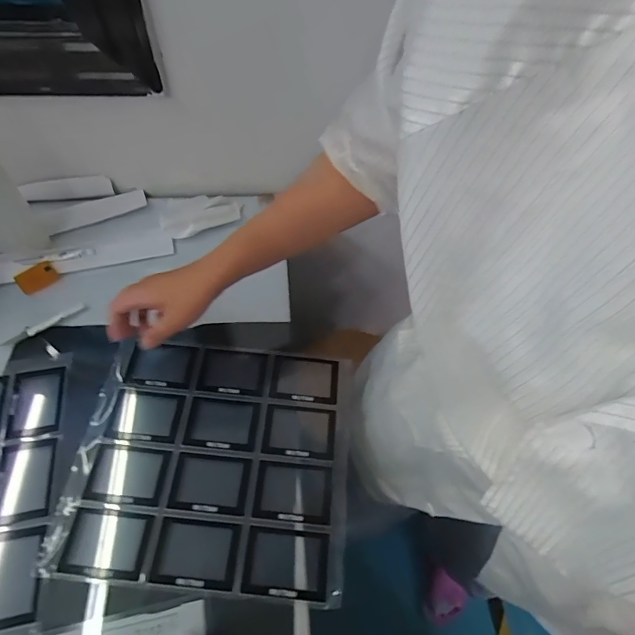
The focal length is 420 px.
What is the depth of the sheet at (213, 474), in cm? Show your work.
Edges: (41, 545), (345, 543)
Physical span: about 35.2 cm
Span in pixels = sqrt((345 - 41)^2 + (545 - 543)^2) = 304 px
Depth = focal length * physical span / span in pixels = 420 * 35.2 / 304 = 48.6 cm
